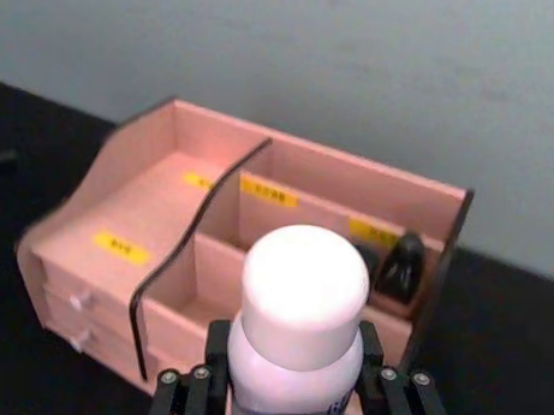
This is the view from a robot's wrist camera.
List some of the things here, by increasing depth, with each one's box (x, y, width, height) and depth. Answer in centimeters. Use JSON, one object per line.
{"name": "black object", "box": [373, 232, 52, 72], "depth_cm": 28.8}
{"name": "pink desk organizer", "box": [17, 100, 455, 293], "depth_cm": 33.7}

